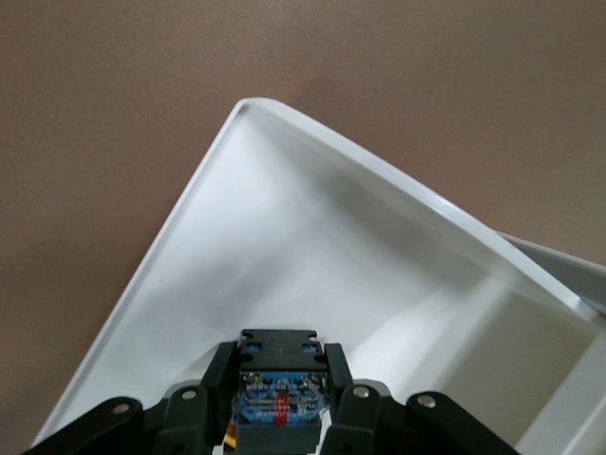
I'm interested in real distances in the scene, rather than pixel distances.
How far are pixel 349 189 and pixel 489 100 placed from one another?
15.9cm

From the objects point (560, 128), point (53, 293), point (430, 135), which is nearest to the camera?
point (53, 293)

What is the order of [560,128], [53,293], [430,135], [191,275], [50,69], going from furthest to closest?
[560,128], [430,135], [53,293], [50,69], [191,275]

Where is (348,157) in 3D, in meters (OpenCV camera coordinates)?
(0.013, -0.021, 0.107)

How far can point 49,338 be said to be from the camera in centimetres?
21.1

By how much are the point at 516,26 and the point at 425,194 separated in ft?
0.686

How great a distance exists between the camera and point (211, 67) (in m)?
0.198

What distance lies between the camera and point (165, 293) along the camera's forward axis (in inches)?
6.09

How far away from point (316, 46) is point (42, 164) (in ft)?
0.528

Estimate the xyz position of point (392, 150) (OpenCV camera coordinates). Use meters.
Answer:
(0.057, -0.051, 0.238)

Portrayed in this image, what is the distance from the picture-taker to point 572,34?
0.251 metres

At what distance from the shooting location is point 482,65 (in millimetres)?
239

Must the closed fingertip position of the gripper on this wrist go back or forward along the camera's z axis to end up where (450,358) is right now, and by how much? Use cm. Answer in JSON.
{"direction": "forward", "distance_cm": 2.0}

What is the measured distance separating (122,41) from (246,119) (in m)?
0.105

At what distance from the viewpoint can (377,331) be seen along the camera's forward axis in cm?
18.3

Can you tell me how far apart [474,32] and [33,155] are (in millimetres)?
267

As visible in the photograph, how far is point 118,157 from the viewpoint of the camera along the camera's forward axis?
0.197 meters

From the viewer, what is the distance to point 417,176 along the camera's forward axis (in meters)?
0.247

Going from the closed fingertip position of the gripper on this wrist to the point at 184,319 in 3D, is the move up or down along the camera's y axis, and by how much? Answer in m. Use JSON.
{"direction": "up", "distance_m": 0.020}

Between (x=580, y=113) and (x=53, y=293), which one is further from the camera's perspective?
(x=580, y=113)

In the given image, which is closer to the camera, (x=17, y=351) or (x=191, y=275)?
(x=191, y=275)

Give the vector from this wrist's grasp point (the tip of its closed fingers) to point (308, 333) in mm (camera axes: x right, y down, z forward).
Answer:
(12, -13, 1)

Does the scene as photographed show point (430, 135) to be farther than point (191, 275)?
Yes

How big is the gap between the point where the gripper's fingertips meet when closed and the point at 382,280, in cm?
6.0

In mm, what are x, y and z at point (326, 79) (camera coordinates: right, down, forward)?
(12, -88, 215)

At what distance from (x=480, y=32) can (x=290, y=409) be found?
9.70 inches

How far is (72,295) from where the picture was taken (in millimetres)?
208
